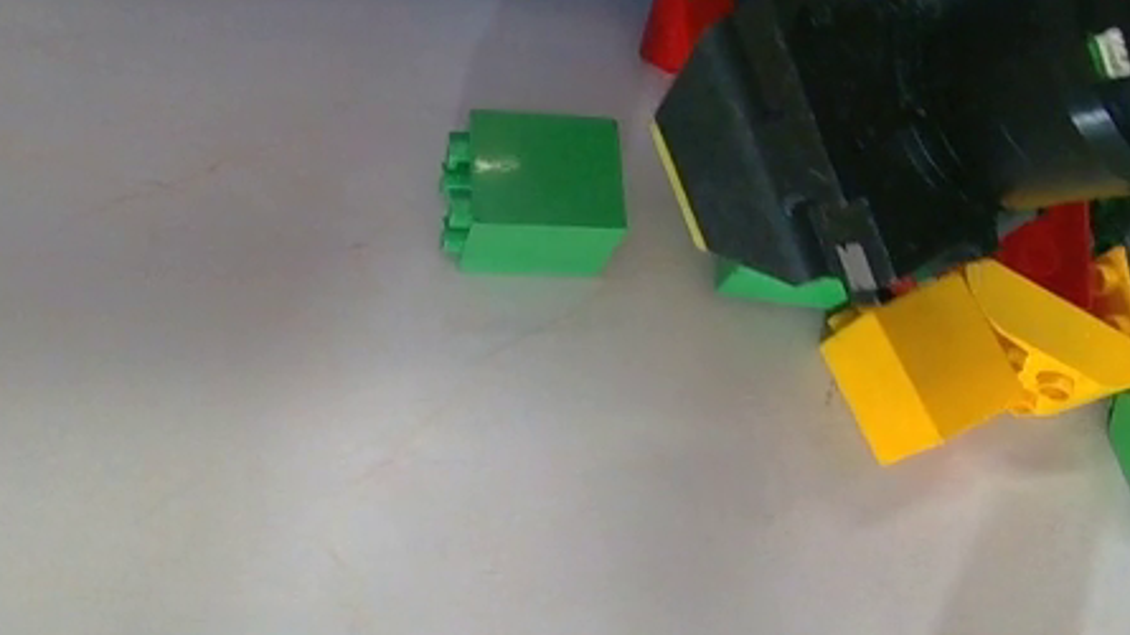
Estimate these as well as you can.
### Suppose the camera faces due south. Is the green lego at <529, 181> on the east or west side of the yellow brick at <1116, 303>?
east

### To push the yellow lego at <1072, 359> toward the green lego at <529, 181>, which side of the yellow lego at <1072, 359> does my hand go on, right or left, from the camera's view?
right

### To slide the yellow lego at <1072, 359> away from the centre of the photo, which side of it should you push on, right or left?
left

